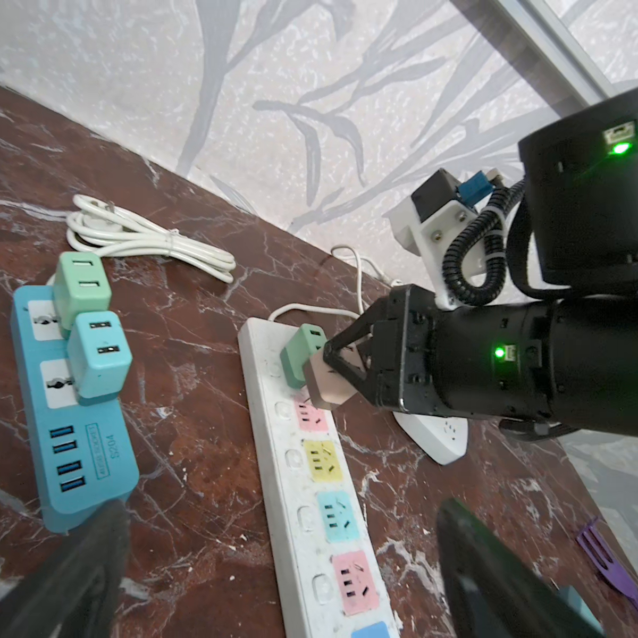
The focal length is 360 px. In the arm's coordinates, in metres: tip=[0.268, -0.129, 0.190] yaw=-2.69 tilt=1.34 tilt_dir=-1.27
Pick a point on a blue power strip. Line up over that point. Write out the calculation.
Blue power strip: at (82, 442)
Going straight down, the gripper lands: below the image
Gap right in the image ~ -0.048 m
Gap up in the image ~ 0.081 m
Image right, in the arm's axes = (cos(yaw), sin(yaw)) = (cos(-2.69), sin(-2.69)) = (-0.900, -0.436)
Image up, in the arm's axes = (-sin(yaw), cos(yaw)) = (0.436, -0.900)
Move = gap right * image right + gap up * image up = -0.048 * (-0.900, -0.436) + 0.081 * (0.436, -0.900) = (0.079, -0.052) m
Target = tip + move = (0.268, -0.129) + (0.079, -0.052) = (0.347, -0.181) m
Length of the move = sqrt(0.079**2 + (-0.052)**2) = 0.095 m
Already lined up (within 0.02 m)? 0.095 >= 0.02, so no
